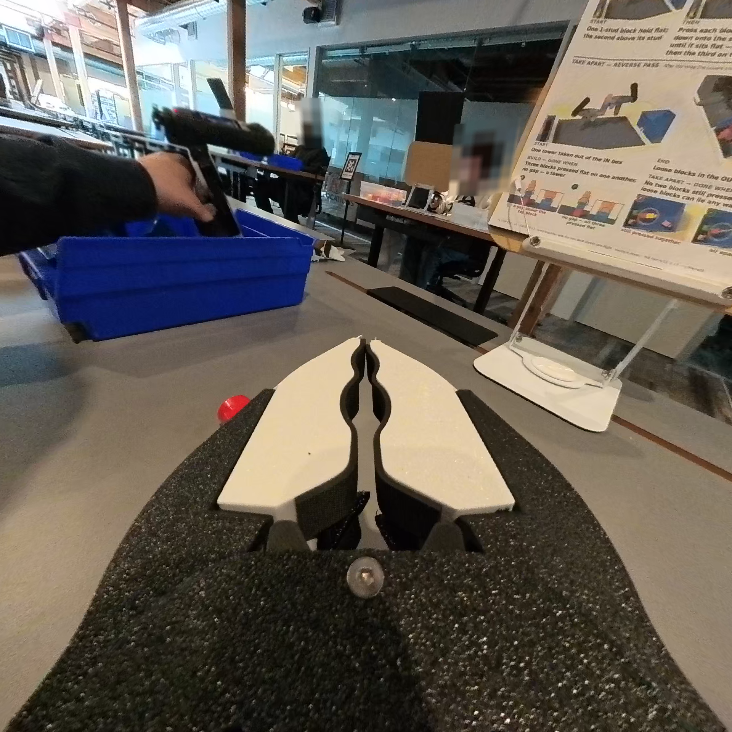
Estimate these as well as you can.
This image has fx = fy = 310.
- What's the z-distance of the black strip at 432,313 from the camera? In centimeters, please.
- 58.6 centimeters
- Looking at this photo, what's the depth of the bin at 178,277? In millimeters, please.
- 328 millimeters
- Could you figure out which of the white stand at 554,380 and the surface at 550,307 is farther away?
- The surface at 550,307
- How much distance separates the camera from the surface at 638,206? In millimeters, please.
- 346 millimeters
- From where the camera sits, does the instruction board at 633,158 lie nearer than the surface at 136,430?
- No
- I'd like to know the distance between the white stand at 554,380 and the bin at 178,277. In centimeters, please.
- 48.5 centimeters
